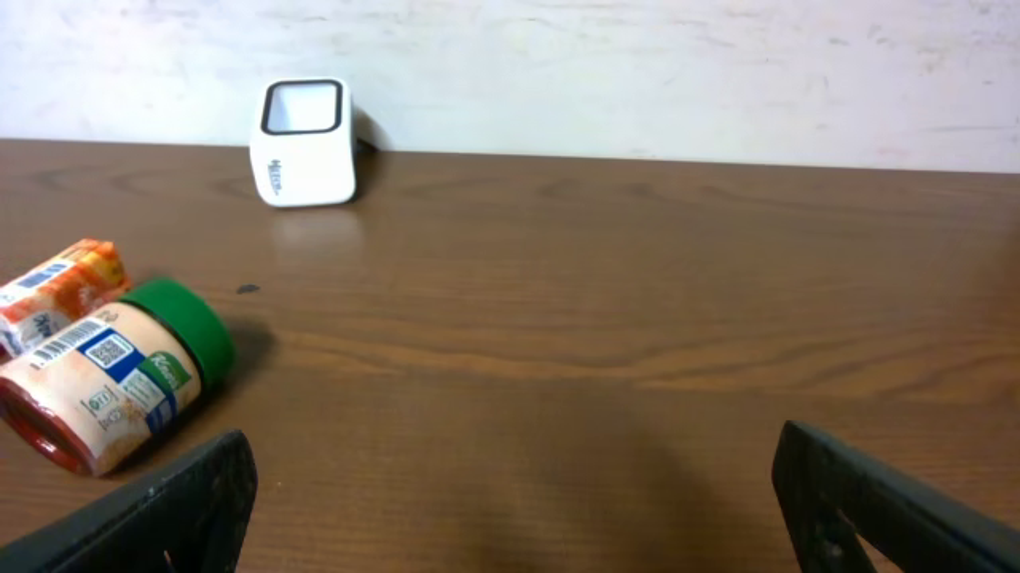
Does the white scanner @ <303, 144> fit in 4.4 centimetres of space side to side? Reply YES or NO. NO.
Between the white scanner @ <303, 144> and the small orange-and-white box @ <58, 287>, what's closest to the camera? The small orange-and-white box.
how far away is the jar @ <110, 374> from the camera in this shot 23.2 centimetres.
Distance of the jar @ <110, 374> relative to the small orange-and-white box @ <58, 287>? 11.7 centimetres.
